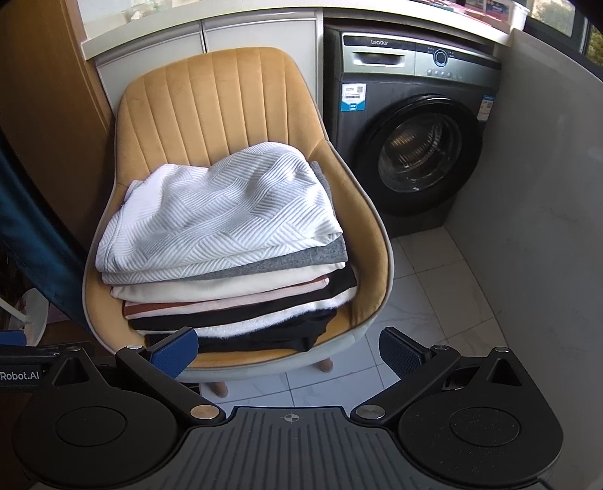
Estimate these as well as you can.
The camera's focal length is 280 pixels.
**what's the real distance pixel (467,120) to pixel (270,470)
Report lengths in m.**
1.004

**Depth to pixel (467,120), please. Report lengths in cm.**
68.4

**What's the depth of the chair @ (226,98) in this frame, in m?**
0.531

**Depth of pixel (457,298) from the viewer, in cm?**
103.9

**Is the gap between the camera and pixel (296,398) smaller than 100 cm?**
Yes.

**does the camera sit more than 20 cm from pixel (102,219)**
Yes.

